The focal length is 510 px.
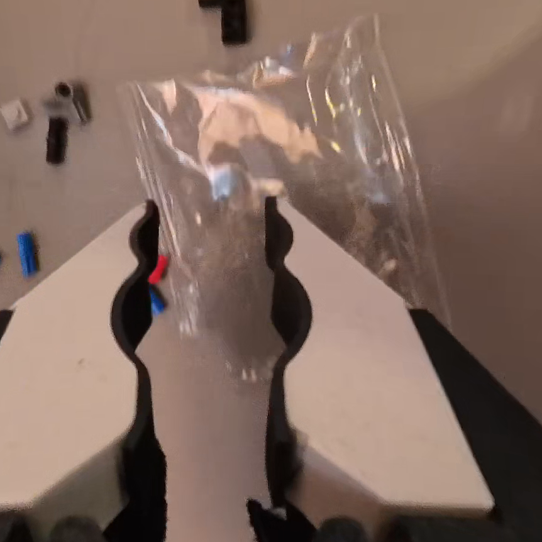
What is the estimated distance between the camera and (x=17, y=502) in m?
0.060

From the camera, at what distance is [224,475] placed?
0.608ft

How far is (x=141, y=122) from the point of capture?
0.566 ft

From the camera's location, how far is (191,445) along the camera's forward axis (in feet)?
0.604

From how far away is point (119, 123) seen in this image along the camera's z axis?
0.567ft

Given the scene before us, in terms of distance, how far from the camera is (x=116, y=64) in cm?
17.1

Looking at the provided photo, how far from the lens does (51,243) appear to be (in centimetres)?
17.6

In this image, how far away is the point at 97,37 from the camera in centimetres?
17.0
